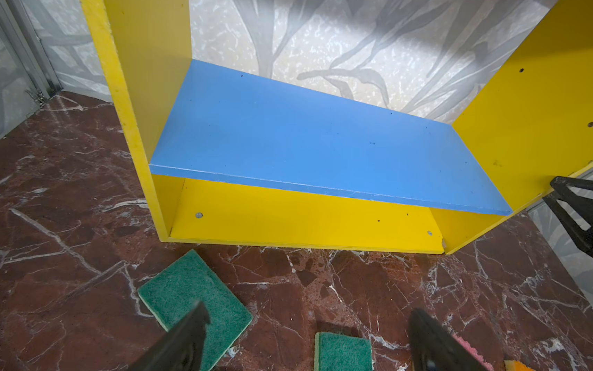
* **camera depth of the blue board at (317, 144):** 31cm.
* **depth difference (pixel (97, 132) farther than pixel (538, 127)):** 8cm.
* **direct distance pixel (97, 132)–pixel (65, 21):** 17cm.
* **the sponges at (184, 288) depth value:** 28cm.
* **depth at the floor at (47, 235):** 30cm.
* **measured depth of pixel (583, 127):** 28cm.
* **front-most of pixel (452, 338), pixel (65, 21):** Pixel (452, 338).
